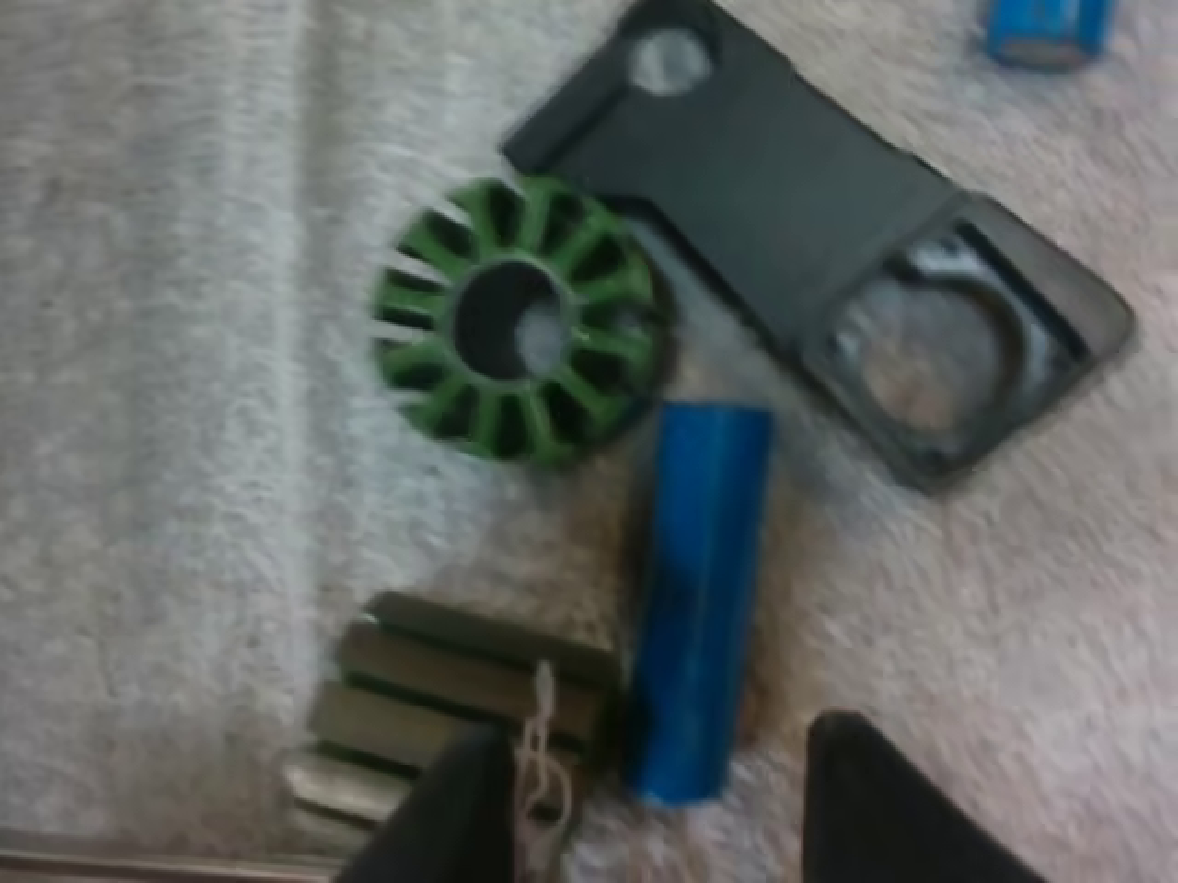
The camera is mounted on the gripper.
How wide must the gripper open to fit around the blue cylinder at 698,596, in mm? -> 16 millimetres
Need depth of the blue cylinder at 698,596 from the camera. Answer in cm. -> 16.8 centimetres
